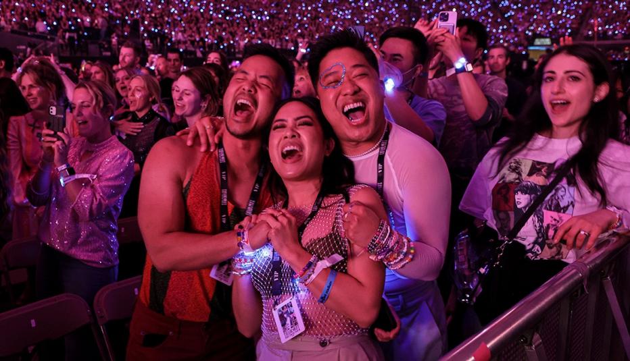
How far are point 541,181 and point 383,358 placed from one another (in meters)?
0.93

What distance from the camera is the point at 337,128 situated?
72.3 inches

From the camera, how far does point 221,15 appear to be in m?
25.6

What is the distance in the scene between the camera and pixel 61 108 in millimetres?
2727

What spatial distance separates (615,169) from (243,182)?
1.39 meters

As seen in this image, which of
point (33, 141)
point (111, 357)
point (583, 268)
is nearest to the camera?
point (583, 268)

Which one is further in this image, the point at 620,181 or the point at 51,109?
the point at 51,109

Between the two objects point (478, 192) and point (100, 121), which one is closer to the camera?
point (478, 192)

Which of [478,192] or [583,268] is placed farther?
[478,192]

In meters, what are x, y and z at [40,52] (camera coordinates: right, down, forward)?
(-4.79, -2.24, 9.30)

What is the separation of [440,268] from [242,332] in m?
0.72

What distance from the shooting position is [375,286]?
60.0 inches

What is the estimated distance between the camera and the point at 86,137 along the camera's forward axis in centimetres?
289

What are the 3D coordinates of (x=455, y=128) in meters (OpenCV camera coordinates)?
(0.88, -0.33, 3.35)

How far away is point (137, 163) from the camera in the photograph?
431 centimetres

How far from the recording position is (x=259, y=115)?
6.60 ft

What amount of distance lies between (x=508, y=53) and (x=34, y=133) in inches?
177

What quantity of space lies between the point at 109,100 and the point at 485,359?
2587 mm

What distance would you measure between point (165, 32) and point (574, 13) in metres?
18.1

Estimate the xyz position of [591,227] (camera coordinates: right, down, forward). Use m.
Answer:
(0.93, 0.16, 1.78)

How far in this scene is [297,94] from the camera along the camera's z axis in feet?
11.1

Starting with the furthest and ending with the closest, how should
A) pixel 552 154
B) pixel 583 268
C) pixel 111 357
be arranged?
pixel 111 357, pixel 552 154, pixel 583 268

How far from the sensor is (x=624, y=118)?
3.40 m
